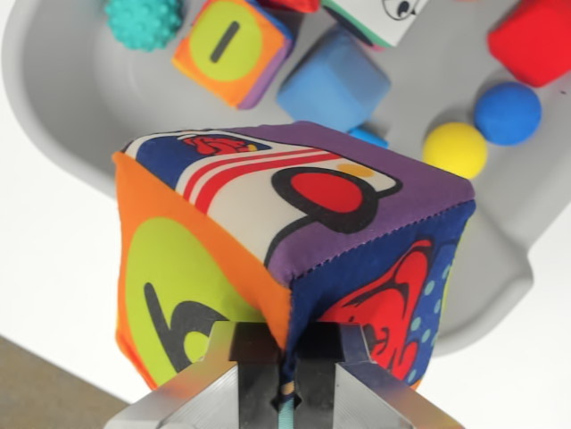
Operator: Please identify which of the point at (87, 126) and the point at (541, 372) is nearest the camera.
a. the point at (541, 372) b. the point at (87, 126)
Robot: b.
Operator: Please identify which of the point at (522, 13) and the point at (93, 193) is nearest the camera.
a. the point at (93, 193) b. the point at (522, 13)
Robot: b.
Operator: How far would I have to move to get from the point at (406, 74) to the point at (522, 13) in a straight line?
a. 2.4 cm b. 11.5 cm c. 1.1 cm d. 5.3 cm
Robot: b.
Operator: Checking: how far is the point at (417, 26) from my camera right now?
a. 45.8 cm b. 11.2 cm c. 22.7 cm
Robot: a.
